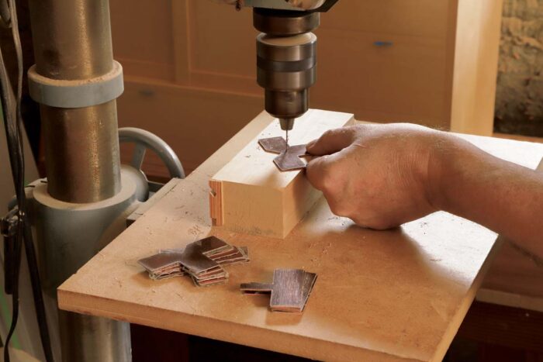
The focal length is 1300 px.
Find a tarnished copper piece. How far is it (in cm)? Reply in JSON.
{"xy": [196, 261], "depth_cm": 131.3}
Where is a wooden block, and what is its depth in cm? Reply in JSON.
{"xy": [265, 184], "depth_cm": 138.5}
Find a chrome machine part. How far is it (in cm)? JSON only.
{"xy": [285, 60], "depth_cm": 133.3}
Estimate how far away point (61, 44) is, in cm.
137.2
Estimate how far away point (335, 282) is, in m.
1.30
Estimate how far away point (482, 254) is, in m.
1.35
